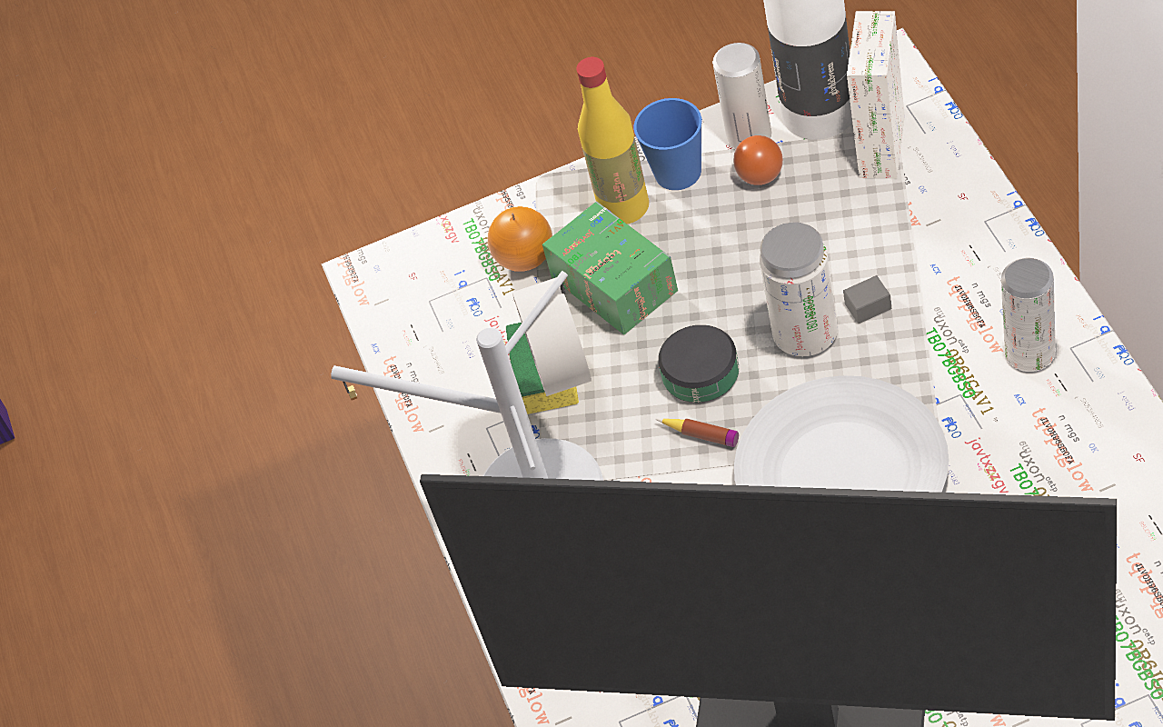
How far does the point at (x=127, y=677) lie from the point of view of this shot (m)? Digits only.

3.30

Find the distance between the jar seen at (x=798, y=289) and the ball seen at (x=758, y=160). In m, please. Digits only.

0.26

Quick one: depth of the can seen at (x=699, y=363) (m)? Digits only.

2.58

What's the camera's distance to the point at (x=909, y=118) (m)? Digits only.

2.78

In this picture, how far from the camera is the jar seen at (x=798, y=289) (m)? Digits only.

2.50

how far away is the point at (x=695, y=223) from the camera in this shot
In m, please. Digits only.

2.74

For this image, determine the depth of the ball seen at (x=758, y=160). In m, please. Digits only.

2.71

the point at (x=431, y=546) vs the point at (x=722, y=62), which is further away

point at (x=431, y=546)

